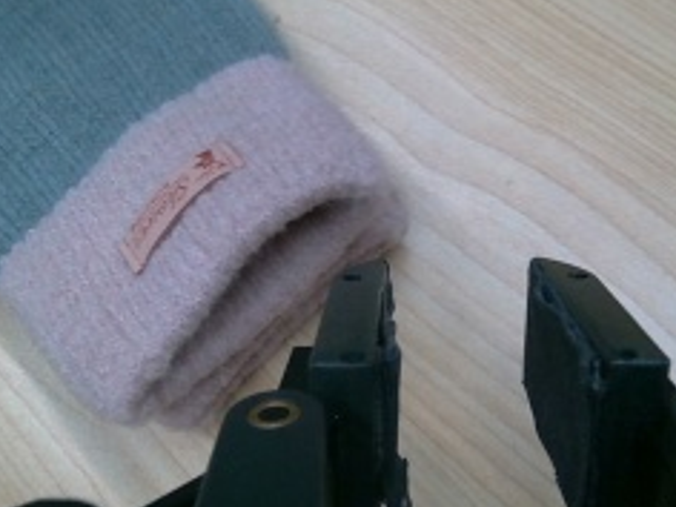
Input: Range to the point at (50, 78) in cm?
Output: 18.5 cm
Input: Range to the point at (428, 385) in cm?
Output: 15.2 cm
Input: Range to the point at (305, 485) in cm?
Output: 5.9 cm
Input: Range to the point at (153, 445) in cm?
Output: 15.4 cm
Input: Range to the point at (167, 158) in cm?
Output: 14.1 cm
Input: Range to the point at (411, 187) in cm?
Output: 17.3 cm
